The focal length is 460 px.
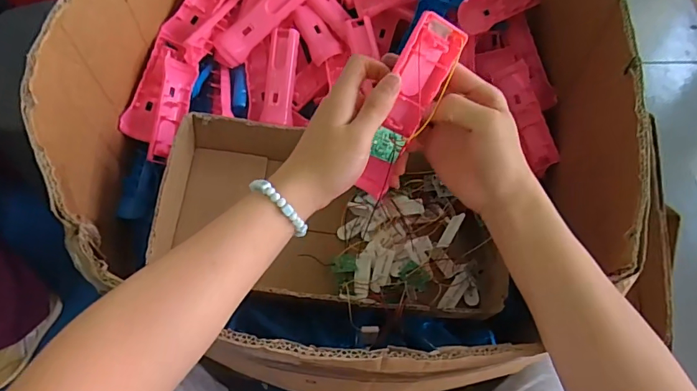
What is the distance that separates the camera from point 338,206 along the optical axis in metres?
0.637

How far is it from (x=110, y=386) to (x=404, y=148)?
0.896 feet

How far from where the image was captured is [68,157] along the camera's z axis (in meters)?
0.512

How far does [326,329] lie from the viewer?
0.571 meters

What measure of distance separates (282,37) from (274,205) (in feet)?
1.457

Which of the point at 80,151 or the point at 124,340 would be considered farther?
the point at 80,151

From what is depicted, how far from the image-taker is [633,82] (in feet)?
1.587

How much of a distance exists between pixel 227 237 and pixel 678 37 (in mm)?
2562

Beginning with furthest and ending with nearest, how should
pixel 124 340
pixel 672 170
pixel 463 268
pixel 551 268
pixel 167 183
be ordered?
pixel 672 170 → pixel 463 268 → pixel 167 183 → pixel 551 268 → pixel 124 340

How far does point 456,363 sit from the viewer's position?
0.336 metres

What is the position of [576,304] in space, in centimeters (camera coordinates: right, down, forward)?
(16.6, 7.9, 32.8)

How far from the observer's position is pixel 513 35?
2.402ft

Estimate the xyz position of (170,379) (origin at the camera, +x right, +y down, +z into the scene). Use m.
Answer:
(-0.117, 0.122, 0.301)

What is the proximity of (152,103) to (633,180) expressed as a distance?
0.620 meters

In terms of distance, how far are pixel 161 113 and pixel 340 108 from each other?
0.396 meters

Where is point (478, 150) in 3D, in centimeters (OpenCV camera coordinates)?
(10.1, -3.5, 35.5)

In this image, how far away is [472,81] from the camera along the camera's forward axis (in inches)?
14.91

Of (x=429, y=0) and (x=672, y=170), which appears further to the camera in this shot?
(x=672, y=170)

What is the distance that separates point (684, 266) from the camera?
1744mm

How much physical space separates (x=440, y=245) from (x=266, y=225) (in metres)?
0.324

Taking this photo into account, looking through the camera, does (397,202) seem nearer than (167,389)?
No

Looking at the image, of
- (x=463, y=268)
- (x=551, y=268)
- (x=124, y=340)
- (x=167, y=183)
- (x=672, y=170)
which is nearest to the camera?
(x=124, y=340)

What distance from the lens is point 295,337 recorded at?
564mm
